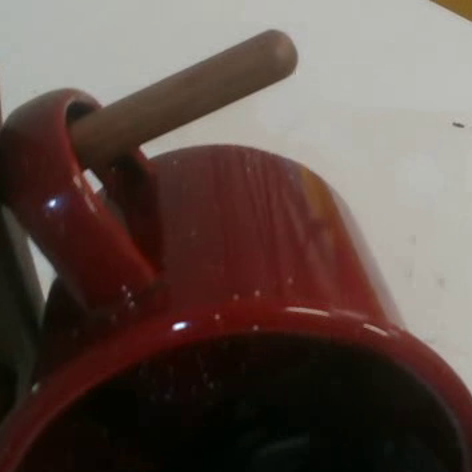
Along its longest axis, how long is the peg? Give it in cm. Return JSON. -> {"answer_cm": 4.5}
